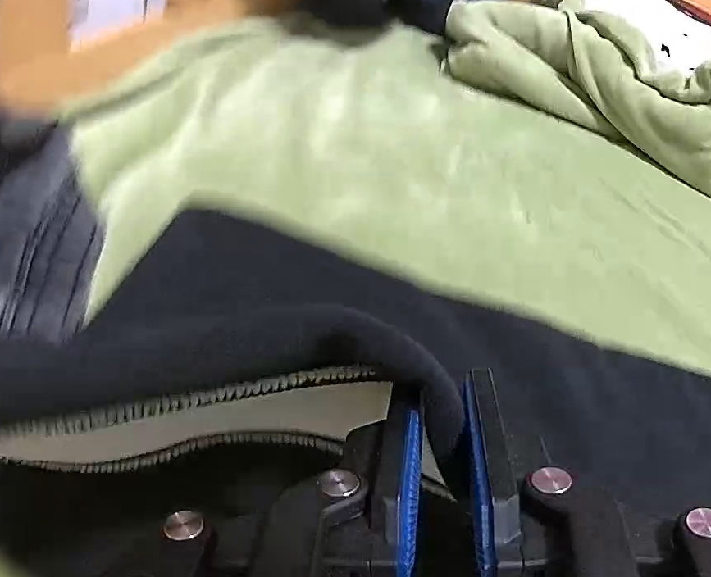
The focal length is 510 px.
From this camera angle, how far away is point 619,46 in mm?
510

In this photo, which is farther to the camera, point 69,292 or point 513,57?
point 513,57

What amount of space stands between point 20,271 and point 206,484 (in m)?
0.16

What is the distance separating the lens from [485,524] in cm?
7.2

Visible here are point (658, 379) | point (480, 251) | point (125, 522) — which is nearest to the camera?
point (125, 522)

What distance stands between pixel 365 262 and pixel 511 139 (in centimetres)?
28.6

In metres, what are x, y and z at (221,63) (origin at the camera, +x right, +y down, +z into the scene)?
(-0.145, -0.224, 0.467)

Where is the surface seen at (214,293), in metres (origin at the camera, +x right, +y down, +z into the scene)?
(-0.073, 0.003, 0.253)

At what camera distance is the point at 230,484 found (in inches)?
7.56

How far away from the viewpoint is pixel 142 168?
344 mm

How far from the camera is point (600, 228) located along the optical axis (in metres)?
0.40

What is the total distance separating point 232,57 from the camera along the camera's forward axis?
484 mm

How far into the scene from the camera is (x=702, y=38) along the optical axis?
0.53 m

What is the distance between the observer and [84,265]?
0.27 m

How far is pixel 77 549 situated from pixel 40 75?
0.34 metres

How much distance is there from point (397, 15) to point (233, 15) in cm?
28.9

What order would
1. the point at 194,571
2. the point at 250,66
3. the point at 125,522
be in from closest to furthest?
1. the point at 194,571
2. the point at 125,522
3. the point at 250,66

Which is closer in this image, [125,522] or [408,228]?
[125,522]

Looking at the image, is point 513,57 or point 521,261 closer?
point 521,261

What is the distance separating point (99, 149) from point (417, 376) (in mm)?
333

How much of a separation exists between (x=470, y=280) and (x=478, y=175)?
14.2cm

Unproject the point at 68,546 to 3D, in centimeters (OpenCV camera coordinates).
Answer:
(-11.9, 10.3, 15.9)

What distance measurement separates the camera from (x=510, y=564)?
0.06 m
